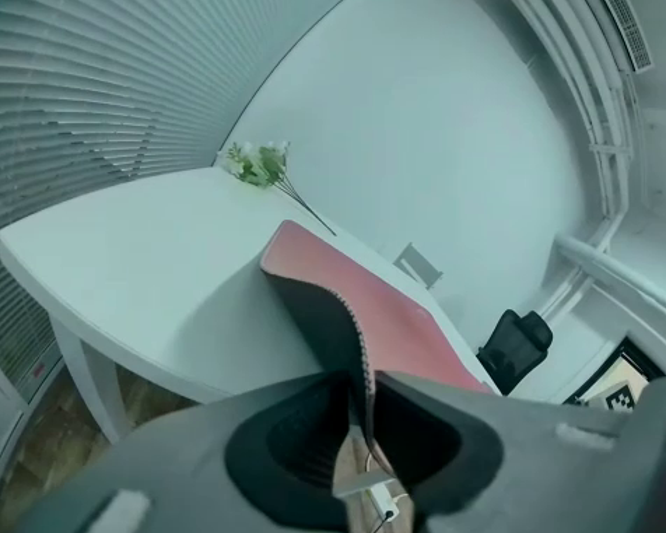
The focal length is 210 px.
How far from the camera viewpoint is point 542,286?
177.3cm

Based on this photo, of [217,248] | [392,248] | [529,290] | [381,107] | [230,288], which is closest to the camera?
[230,288]

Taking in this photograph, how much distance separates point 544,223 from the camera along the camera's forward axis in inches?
56.58

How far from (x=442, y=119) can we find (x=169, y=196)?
1.530 metres

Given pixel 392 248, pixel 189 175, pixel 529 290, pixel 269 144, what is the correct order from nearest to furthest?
1. pixel 189 175
2. pixel 269 144
3. pixel 392 248
4. pixel 529 290

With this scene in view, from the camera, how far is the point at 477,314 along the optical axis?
1.844 metres

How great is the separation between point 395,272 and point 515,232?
163.5 centimetres

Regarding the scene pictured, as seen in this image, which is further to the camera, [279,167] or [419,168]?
[419,168]

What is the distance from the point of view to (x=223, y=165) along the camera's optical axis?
0.392 meters

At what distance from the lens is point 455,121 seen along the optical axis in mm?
1095

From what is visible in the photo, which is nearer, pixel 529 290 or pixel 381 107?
pixel 381 107

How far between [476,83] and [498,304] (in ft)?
6.656

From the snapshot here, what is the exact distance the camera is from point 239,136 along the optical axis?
964mm

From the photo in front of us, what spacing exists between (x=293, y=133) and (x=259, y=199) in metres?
0.787

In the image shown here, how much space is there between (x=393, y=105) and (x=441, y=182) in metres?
0.597

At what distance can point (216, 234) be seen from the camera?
22.6 cm

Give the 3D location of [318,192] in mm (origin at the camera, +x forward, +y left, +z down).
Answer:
(1276, 96, -462)

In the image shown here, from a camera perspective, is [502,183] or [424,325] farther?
[502,183]

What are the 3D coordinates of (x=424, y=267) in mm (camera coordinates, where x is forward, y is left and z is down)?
(1099, -505, 8)

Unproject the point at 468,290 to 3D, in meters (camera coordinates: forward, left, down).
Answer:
(1.700, -1.232, 0.222)

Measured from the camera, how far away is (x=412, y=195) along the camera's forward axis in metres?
1.317

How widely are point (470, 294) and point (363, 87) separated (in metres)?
1.876

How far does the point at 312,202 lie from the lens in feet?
4.272
